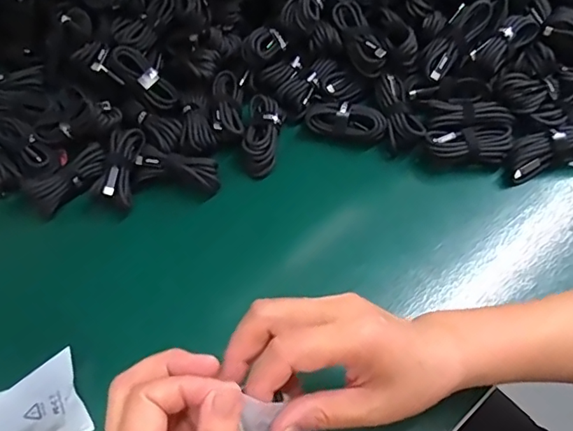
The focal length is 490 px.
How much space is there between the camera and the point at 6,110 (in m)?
0.470

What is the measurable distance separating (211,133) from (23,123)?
0.180 m

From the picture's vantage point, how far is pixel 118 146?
453 mm

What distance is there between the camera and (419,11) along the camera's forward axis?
1.610 feet

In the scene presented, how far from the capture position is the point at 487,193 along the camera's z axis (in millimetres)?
452

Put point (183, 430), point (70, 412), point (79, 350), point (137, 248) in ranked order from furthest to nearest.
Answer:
point (137, 248) → point (79, 350) → point (70, 412) → point (183, 430)

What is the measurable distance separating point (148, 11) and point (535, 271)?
433 millimetres

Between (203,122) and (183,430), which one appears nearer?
(183,430)

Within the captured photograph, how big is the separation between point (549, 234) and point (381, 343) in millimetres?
262

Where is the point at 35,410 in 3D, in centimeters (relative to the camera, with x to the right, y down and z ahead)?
(-17.6, 13.6, 34.4)

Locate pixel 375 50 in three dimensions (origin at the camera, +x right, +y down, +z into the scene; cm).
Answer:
(8.3, -15.5, 46.2)

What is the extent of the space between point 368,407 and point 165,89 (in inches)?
13.88

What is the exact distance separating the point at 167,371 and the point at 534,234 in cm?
33.8

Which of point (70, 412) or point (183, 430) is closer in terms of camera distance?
point (183, 430)

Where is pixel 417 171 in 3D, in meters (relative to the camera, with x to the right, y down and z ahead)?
(0.125, -0.042, 0.469)

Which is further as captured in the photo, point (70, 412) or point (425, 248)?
point (425, 248)

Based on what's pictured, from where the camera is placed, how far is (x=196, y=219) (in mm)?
465

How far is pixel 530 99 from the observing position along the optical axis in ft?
1.479

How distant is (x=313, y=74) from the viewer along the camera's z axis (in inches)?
18.91

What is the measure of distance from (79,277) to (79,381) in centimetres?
8.7

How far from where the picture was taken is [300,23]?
45.6 cm

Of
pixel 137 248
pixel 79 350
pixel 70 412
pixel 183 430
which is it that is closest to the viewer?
pixel 183 430

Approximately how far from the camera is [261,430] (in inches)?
9.98
